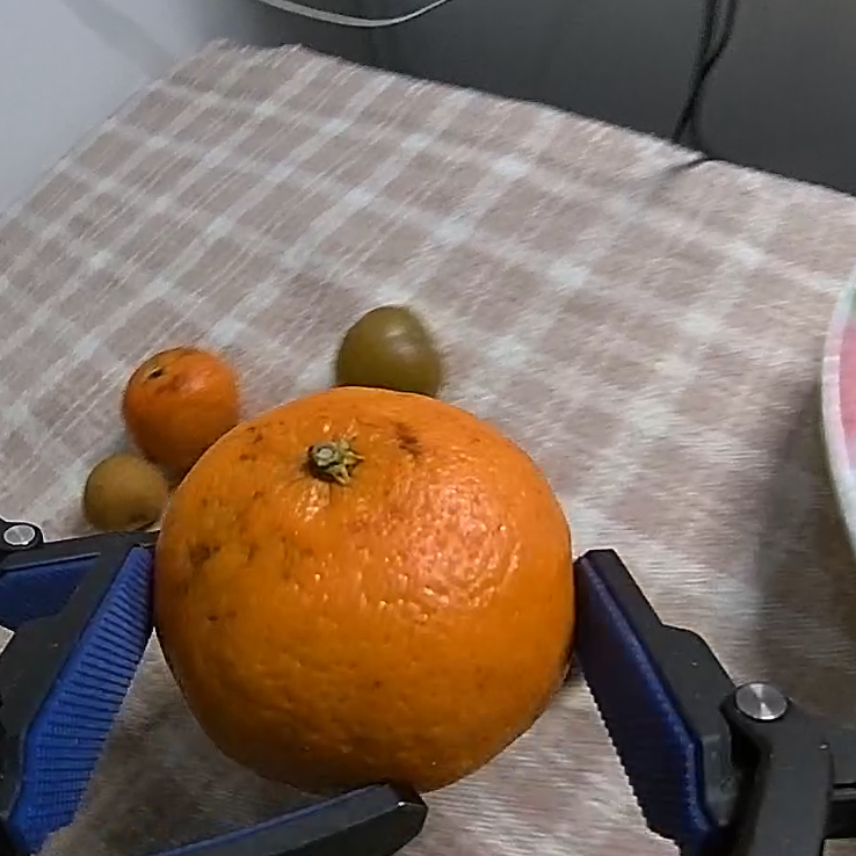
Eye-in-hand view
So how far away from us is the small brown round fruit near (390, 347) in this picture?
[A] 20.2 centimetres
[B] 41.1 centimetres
A
